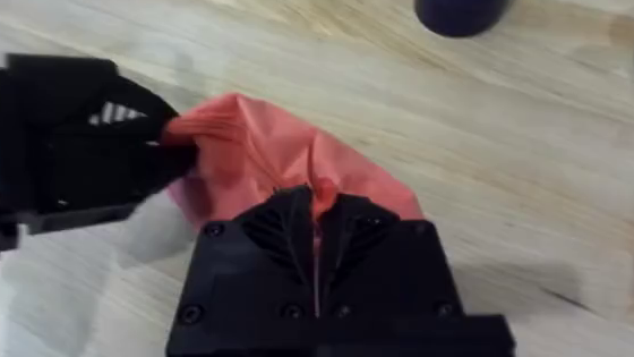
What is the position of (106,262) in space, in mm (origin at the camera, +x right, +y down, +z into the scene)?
(-167, 67, 330)

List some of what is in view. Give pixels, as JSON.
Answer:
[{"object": "raised red fabric", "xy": [275, 147]}]

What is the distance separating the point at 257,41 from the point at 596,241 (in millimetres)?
307

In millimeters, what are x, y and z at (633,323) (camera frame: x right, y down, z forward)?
(202, 93, 269)

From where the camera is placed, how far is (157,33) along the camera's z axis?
0.385 m

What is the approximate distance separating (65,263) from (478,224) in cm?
32.3

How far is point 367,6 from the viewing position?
1.189 feet

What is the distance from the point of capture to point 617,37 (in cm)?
32.3

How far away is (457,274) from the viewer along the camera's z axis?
0.292 metres

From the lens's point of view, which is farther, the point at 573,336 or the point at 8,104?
the point at 573,336

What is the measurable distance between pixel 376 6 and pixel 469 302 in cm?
25.3

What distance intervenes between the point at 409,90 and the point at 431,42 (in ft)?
0.157

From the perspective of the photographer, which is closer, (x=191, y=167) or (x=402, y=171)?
(x=191, y=167)

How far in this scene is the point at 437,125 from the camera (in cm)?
32.4

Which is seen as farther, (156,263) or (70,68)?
(156,263)

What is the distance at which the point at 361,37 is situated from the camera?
1.163 feet

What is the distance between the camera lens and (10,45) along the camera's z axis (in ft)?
1.332

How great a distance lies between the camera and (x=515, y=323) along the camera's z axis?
0.913 ft
